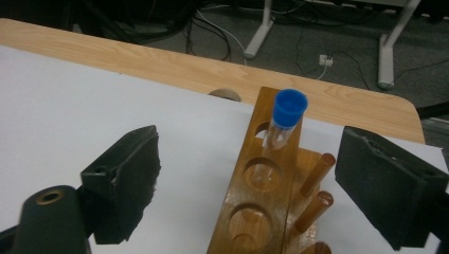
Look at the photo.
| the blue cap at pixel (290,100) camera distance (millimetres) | 118 |
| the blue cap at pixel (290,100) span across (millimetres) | 16 |
